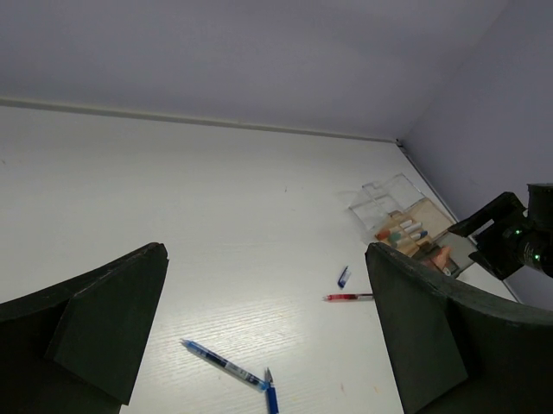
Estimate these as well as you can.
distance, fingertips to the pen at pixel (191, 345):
12.5 in
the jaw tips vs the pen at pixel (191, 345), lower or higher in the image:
higher
